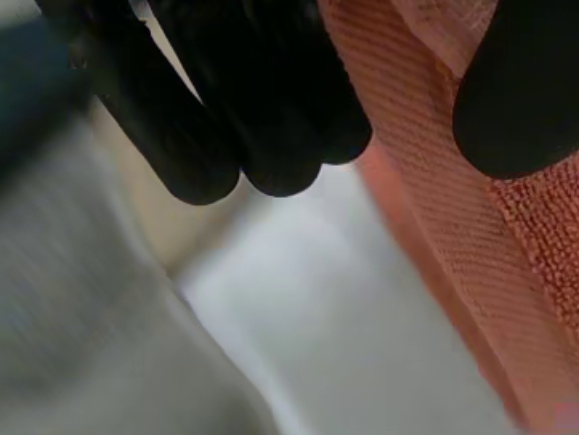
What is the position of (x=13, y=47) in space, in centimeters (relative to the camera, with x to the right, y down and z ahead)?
(-12.7, -7.9, 30.1)

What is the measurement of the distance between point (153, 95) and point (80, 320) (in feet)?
0.583

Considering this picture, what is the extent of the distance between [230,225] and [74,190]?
0.074 metres

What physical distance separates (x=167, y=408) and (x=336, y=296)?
0.264 ft

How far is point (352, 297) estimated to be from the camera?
0.862 ft

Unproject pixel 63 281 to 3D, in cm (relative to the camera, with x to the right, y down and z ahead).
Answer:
(-9.7, 2.8, 28.3)

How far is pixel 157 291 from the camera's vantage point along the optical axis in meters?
0.279

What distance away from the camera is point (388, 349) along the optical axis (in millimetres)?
250

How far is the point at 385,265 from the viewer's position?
0.871 feet

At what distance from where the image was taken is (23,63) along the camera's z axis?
0.956 ft

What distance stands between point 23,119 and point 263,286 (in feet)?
0.428

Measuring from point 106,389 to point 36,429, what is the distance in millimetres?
30

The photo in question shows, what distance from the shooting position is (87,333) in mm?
274

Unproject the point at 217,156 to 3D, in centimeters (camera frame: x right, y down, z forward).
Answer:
(-1.4, -1.2, 12.6)

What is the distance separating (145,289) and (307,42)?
177mm

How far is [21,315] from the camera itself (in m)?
0.279

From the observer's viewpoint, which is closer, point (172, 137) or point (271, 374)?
point (172, 137)

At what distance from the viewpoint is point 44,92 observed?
0.293m

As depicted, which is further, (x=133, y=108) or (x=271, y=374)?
(x=271, y=374)

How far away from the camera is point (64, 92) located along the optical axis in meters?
0.306

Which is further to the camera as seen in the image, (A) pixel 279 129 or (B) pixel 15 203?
(B) pixel 15 203
